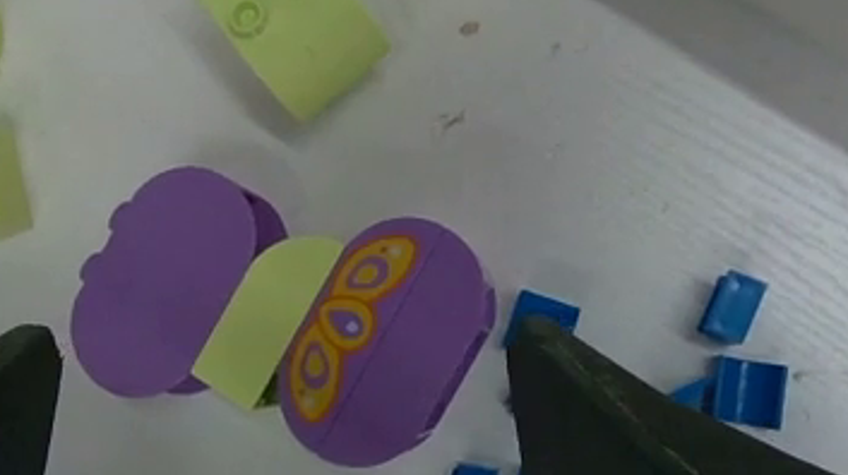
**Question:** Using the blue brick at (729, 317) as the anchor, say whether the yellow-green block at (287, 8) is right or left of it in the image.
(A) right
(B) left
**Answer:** B

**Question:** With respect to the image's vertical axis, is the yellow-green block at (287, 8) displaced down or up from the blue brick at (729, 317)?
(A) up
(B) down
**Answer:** A

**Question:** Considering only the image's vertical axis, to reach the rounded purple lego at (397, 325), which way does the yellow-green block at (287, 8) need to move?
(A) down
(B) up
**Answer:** A

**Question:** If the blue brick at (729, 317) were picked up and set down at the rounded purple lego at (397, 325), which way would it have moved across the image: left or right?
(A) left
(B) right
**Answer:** A

